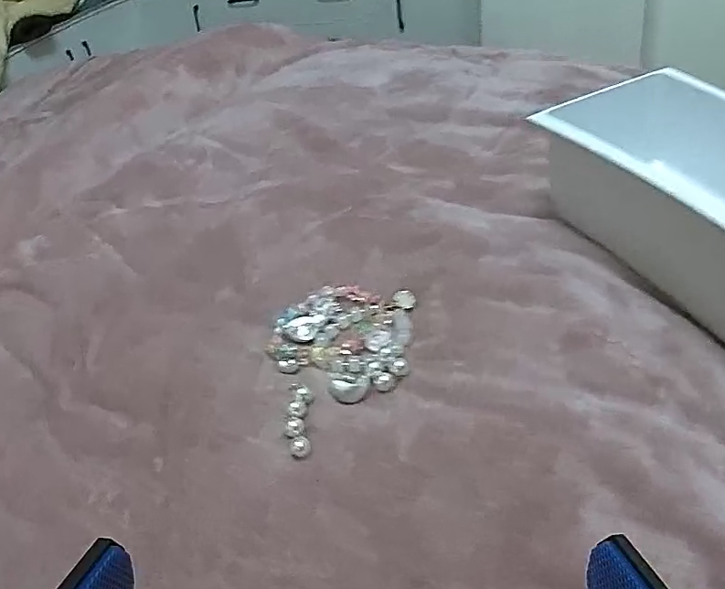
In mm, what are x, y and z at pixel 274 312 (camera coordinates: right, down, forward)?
(-61, 12, 392)

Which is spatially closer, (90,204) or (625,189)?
(625,189)

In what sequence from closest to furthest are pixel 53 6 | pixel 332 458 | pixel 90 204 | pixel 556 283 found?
pixel 332 458 < pixel 556 283 < pixel 90 204 < pixel 53 6

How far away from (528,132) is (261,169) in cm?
27.5

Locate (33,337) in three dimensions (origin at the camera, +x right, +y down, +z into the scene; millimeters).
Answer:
(-258, 25, 387)

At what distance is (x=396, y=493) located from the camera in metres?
0.278

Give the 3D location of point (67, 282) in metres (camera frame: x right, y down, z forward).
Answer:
(-0.248, -0.018, 0.429)

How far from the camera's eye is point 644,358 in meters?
0.321

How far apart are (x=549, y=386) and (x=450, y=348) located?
0.069 meters

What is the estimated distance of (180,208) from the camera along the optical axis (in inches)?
19.56

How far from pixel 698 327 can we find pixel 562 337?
0.356 ft

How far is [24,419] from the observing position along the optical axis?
0.331 meters

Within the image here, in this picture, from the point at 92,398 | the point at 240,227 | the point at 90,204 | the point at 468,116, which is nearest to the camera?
the point at 92,398

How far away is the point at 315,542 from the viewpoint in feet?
0.859

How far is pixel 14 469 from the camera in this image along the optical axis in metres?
0.302

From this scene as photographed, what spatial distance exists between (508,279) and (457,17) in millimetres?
1414

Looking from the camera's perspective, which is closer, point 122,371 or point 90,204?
point 122,371

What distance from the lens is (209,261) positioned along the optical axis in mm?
439

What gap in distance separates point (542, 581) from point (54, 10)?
2182mm

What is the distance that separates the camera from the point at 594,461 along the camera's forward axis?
27.1cm

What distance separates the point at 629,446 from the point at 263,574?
8.12 inches

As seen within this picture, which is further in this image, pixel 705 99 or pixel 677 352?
pixel 705 99

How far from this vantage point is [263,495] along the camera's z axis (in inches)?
11.28
